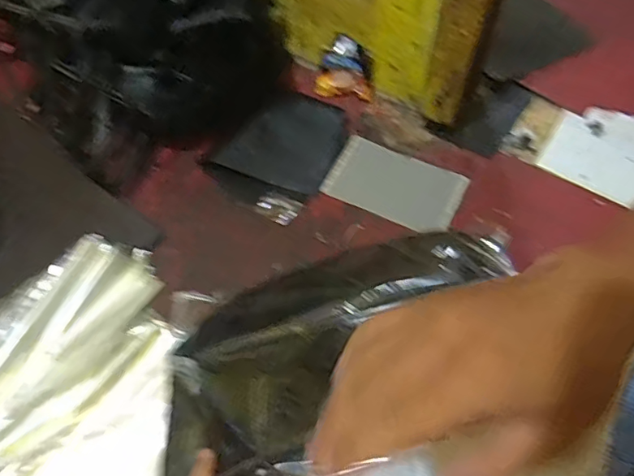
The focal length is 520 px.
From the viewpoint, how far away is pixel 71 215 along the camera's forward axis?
0.828m

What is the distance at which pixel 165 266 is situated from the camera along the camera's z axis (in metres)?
0.823

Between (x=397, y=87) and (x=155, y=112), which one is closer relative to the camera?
(x=155, y=112)

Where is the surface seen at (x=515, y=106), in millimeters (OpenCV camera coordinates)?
(363, -241, 947)

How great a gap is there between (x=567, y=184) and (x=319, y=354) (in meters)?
0.598

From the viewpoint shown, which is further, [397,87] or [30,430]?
[397,87]

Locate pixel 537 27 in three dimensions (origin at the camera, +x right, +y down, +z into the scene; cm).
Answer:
(44.5, -42.4, 104.4)

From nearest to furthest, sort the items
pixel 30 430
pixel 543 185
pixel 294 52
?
pixel 30 430 < pixel 543 185 < pixel 294 52

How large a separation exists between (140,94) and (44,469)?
532 millimetres

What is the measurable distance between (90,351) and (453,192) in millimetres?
598

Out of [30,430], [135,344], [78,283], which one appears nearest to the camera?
[30,430]

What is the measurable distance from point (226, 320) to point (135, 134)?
0.401 meters

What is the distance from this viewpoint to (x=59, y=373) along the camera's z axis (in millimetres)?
708

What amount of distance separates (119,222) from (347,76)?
479 mm

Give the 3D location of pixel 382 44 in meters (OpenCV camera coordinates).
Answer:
(0.111, -0.325, 0.876)

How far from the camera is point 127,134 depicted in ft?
2.731

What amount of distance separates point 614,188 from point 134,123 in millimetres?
795

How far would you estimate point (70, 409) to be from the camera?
0.653 m

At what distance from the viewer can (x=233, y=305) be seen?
605 millimetres

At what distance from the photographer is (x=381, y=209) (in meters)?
0.839

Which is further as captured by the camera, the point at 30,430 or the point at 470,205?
the point at 470,205

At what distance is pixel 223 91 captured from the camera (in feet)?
2.800

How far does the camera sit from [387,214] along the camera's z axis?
0.834 metres
